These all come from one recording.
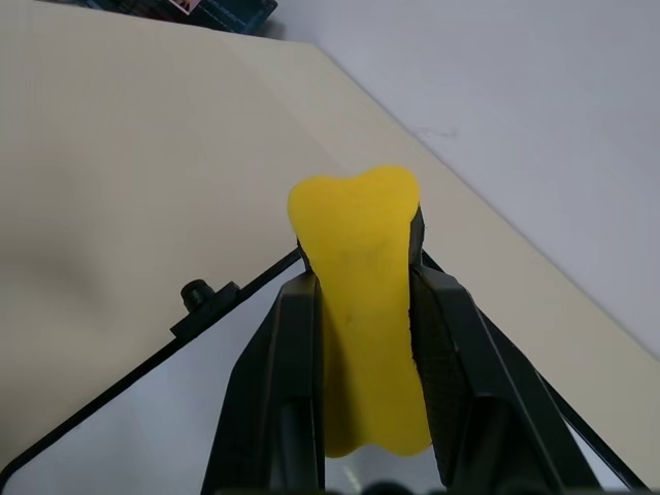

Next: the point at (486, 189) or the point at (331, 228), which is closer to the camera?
The point at (331, 228).
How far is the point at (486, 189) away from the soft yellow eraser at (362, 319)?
53.6 centimetres.
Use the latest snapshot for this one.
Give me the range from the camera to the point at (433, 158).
60.6 centimetres.
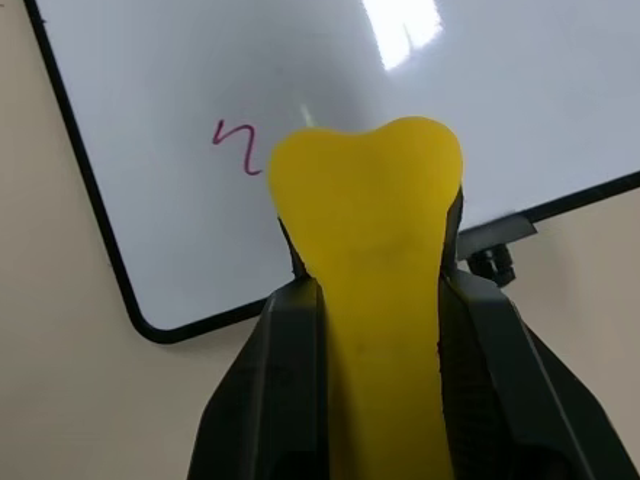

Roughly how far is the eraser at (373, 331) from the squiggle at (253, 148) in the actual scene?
12.2 centimetres.
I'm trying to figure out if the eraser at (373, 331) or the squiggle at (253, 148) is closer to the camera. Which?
The eraser.
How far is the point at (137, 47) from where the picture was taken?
19.7 centimetres.
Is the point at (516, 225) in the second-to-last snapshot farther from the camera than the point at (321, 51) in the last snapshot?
Yes.
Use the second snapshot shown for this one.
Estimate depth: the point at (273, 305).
8.0 centimetres.
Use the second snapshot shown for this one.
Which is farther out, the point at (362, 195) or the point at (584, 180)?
The point at (584, 180).
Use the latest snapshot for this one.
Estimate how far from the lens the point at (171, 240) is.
20.2 centimetres.
